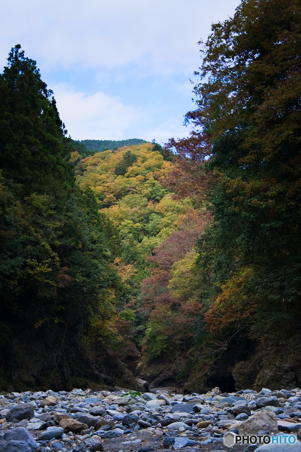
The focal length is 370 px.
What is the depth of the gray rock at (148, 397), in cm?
939.8
